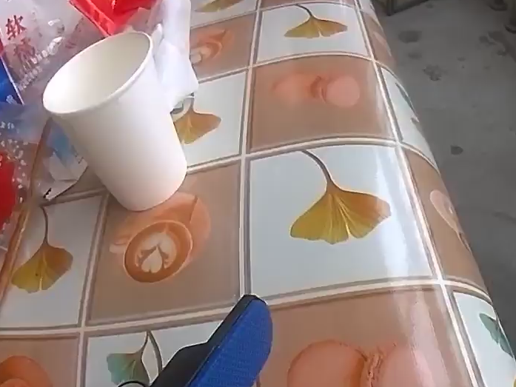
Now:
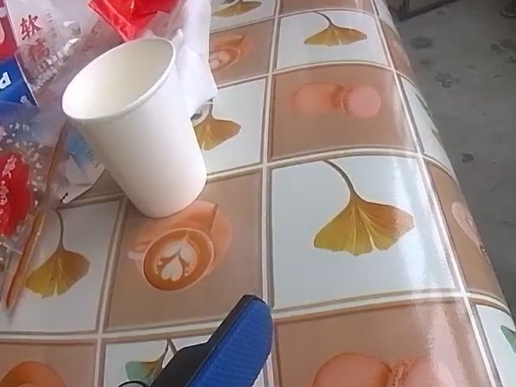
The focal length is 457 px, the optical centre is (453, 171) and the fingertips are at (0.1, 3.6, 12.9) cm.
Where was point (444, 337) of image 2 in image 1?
[422, 324]
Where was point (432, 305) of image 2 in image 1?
[410, 293]
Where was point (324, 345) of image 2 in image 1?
[301, 333]
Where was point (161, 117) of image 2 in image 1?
[141, 111]
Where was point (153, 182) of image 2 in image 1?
[134, 176]
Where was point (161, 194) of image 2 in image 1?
[142, 187]
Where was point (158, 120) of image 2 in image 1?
[138, 115]
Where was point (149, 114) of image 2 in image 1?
[129, 109]
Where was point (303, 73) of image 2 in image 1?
[283, 65]
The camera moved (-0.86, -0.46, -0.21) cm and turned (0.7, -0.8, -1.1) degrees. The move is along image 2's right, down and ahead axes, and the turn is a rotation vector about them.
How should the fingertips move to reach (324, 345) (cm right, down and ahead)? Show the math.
In image 1: (301, 333)
Lens distortion: too large to triangulate
Estimated depth: about 18.4 cm
Right of the camera: about -5.6 cm
Down from the camera: about 7.6 cm
Offset = (right, down, depth) - fingertips = (-5.6, 7.6, 18.4) - (0.1, 3.6, 12.9) = (-5.7, 4.0, 5.5) cm
Between the fingers? no
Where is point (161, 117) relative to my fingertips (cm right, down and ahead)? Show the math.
In image 1: (141, 111)
Lens distortion: too large to triangulate
Estimated depth: about 18.7 cm
Right of the camera: about -14.1 cm
Down from the camera: about -2.6 cm
Offset = (right, down, depth) - fingertips = (-14.1, -2.6, 18.7) - (0.1, 3.6, 12.9) = (-14.2, -6.2, 5.8) cm
Between the fingers? no
